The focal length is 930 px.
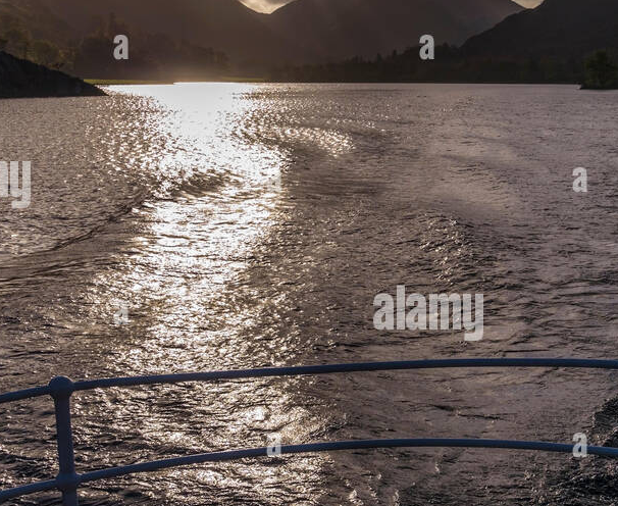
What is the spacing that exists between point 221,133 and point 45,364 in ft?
176

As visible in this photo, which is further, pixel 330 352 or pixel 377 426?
pixel 330 352

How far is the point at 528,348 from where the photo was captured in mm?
17291

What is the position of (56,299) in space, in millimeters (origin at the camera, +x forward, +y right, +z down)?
(21794, -5589, 1086)

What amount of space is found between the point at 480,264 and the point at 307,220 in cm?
830

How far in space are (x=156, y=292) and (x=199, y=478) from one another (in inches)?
436

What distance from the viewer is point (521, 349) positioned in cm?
1724

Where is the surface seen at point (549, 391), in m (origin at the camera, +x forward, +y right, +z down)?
(14.38, 3.79, 2.17)

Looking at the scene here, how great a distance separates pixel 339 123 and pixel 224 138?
50.4 ft

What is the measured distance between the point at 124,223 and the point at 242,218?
3.81 meters

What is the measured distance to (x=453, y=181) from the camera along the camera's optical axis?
4120cm

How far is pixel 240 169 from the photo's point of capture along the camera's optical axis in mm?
44990

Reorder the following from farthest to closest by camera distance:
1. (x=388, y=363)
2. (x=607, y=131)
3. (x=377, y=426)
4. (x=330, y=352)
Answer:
(x=607, y=131) → (x=330, y=352) → (x=377, y=426) → (x=388, y=363)

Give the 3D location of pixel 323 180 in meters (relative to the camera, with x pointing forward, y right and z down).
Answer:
(41.83, 0.70, -3.15)

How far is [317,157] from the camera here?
50718mm

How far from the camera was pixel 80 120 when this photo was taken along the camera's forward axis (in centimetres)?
8224

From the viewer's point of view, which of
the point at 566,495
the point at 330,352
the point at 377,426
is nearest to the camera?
the point at 566,495

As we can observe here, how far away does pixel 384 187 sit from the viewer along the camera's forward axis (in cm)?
3920

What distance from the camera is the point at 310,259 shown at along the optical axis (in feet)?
85.1

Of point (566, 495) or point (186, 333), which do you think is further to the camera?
point (186, 333)

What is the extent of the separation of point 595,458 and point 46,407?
27.7 ft

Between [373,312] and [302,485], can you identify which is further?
[373,312]

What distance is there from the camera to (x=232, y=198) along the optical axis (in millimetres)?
36631
